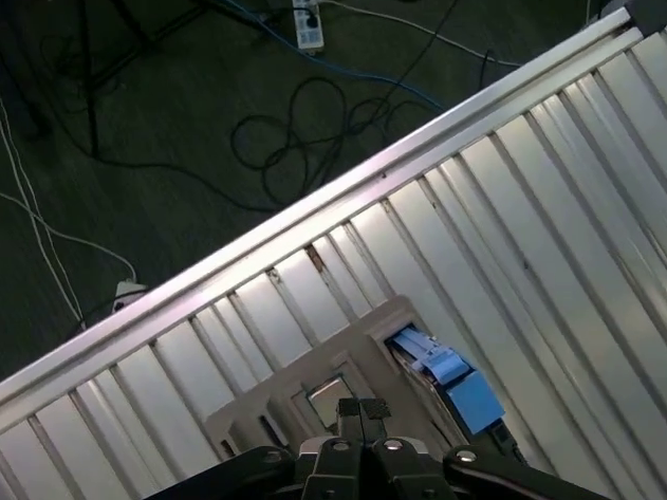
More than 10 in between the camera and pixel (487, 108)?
yes
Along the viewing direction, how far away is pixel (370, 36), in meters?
1.272 m
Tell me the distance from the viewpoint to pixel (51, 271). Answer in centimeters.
117.9 cm
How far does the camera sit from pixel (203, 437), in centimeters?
36.1 cm
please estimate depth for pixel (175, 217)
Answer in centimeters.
120.2 cm
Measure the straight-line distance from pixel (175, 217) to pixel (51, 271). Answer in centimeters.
38.4 cm
